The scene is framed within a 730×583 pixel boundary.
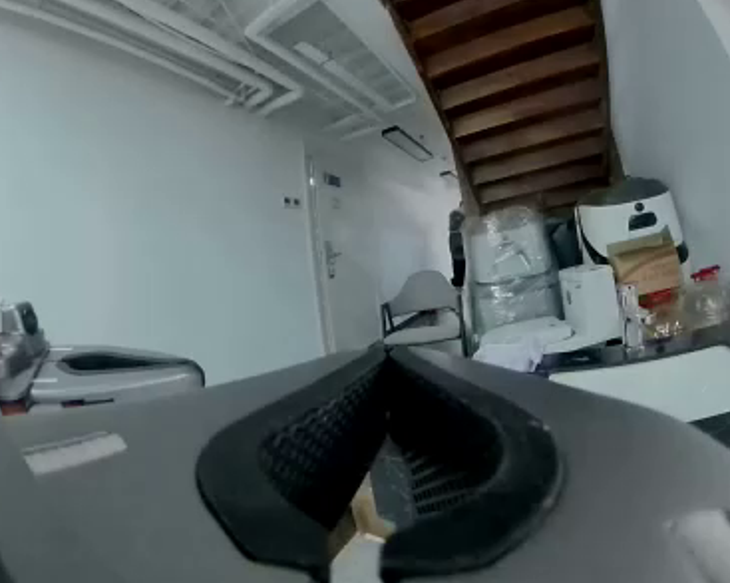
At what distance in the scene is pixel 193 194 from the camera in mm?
1790

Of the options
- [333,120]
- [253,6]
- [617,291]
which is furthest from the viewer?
[333,120]

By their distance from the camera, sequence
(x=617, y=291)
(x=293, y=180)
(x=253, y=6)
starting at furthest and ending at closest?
(x=293, y=180), (x=253, y=6), (x=617, y=291)

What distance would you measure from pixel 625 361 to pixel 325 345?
94.08 inches

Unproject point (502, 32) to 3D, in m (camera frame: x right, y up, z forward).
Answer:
(0.885, 1.593, 1.331)

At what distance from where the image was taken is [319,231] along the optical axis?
2.741m

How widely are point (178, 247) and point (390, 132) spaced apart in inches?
94.17

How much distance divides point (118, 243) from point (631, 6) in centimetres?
307.7

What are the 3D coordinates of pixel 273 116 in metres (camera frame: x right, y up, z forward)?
(-0.846, 1.502, 2.310)

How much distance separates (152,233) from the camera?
1588 millimetres

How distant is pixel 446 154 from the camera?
14.953 ft

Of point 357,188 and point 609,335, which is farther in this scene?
point 357,188

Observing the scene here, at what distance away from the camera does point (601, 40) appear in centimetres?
112.4

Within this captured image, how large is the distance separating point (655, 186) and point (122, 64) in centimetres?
330.0

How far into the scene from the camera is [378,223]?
3578mm

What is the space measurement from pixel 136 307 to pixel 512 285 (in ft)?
7.108

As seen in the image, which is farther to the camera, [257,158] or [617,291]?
[257,158]

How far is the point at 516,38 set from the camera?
4.273ft

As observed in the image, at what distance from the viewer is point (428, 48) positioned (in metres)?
1.534

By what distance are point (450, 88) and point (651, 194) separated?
1.511 meters

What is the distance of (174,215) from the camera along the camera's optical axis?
66.67 inches

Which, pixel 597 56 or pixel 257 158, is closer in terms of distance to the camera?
pixel 597 56

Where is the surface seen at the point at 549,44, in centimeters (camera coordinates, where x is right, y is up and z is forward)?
(122.8, 153.3, 131.4)
